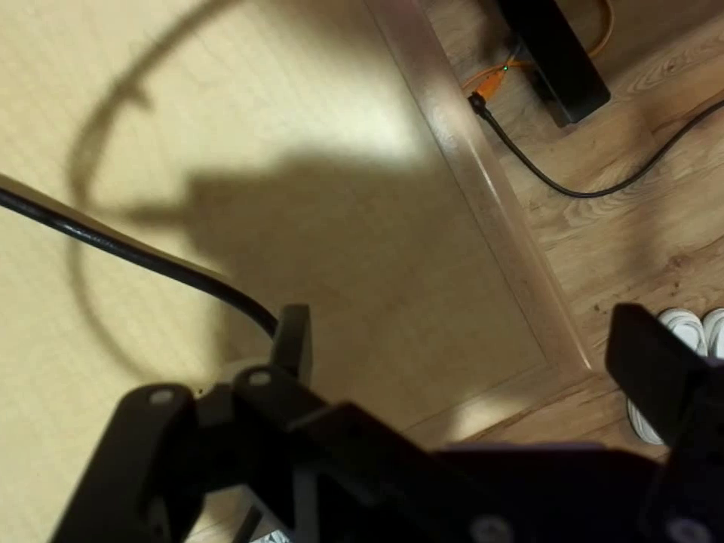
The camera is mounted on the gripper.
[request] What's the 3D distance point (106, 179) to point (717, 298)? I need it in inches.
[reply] 46.8 in.
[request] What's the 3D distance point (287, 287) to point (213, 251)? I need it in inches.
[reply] 1.7 in.
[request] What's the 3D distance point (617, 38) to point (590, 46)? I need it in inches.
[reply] 2.0 in.
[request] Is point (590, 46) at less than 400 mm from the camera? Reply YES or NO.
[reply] NO.
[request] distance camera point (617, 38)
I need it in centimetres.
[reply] 104.4 cm.
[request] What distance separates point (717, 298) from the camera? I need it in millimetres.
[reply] 1114 mm.
